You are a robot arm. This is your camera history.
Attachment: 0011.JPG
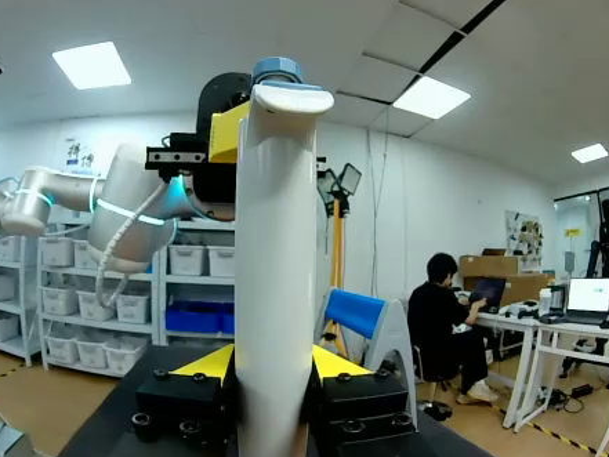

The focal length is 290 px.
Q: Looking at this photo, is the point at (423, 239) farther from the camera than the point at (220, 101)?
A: yes
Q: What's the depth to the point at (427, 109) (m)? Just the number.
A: 2.62
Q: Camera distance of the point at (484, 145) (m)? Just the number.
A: 3.30
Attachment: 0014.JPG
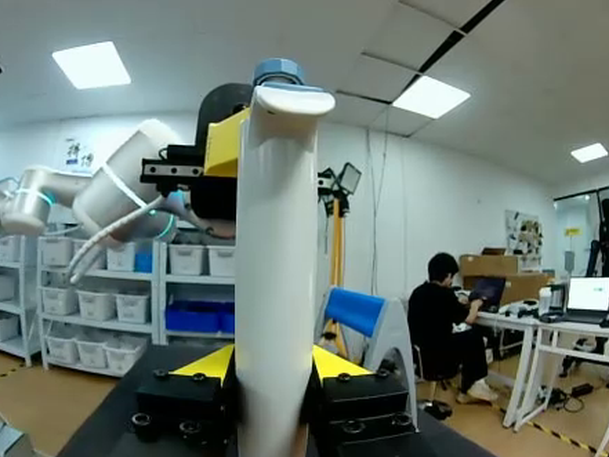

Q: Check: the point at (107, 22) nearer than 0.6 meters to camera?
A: no
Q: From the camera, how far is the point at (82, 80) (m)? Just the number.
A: 1.78
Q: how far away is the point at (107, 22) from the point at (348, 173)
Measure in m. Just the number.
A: 2.14
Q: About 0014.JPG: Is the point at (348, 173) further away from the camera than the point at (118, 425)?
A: yes
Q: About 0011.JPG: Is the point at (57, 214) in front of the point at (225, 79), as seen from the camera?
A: no
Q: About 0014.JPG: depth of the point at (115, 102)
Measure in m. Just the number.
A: 2.33
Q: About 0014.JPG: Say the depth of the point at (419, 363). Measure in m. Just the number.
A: 1.70
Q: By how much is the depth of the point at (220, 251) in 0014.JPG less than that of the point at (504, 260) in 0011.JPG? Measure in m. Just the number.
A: 1.06
